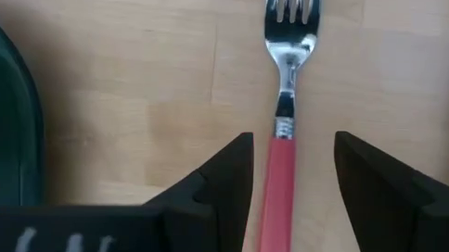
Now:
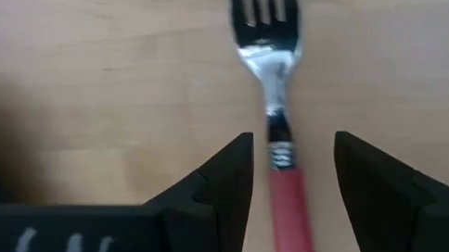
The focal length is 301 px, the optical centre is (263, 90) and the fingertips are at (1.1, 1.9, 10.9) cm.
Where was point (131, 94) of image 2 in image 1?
[165, 56]
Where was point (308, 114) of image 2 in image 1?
[310, 99]
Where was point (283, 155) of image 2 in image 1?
[285, 127]
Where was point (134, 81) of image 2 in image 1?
[170, 45]
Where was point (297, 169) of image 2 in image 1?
[294, 139]
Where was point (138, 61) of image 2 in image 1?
[177, 30]
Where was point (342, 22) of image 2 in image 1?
[350, 34]
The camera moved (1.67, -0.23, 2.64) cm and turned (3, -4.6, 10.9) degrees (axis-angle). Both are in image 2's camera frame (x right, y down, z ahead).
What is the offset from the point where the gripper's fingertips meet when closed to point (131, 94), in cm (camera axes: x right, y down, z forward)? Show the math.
Match in image 1: (165, 56)
Lens distortion: small
With the camera's turn undone = (165, 56) rotated by (-3, 4.6, -10.9) degrees = (188, 89)
Shift in x = 188 - 131 = 57 px
Pixels from centre = 188 - 263 = -75 px
Depth = (focal length * move right - pixels from centre * move ahead) / shift = (301 * 1.67 - (-75) * 2.64) / 57 = (502.67 - (-198)) / 57 = 700.67 / 57 = 12.3 cm
Right of the camera = (x - centre x) * depth / focal length = (131 - 263) * 12.3 / 301 = -5.4 cm
Down from the camera = (y - centre y) * depth / focal length = (94 - 90) * 12.3 / 301 = 0.2 cm
From the fingertips = (right, down, depth) - fingertips = (-5.4, 0.2, 12.3) - (1.1, 1.9, 10.9) = (-6.5, -1.7, 1.4) cm
If I closed now, would that point be between the fingertips? no
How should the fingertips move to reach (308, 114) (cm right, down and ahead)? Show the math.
Match in image 1: (310, 99)
Lens distortion: small
With the camera's turn undone = (310, 99) rotated by (-3, 4.6, -10.9) degrees = (338, 103)
Shift in x = 338 - 308 = 30 px
Pixels from centre = 338 - 263 = 75 px
Depth = (focal length * move right - pixels from centre * move ahead) / shift = (301 * 1.67 - 75 * 2.64) / 30 = (502.67 - 198) / 30 = 304.67 / 30 = 10.2 cm
Right of the camera = (x - centre x) * depth / focal length = (308 - 263) * 10.2 / 301 = 1.5 cm
Down from the camera = (y - centre y) * depth / focal length = (114 - 90) * 10.2 / 301 = 0.8 cm
From the fingertips = (right, down, depth) - fingertips = (1.5, 0.8, 10.2) - (1.1, 1.9, 10.9) = (0.4, -1.1, -0.7) cm
If I closed now, would that point be between the fingertips? maybe
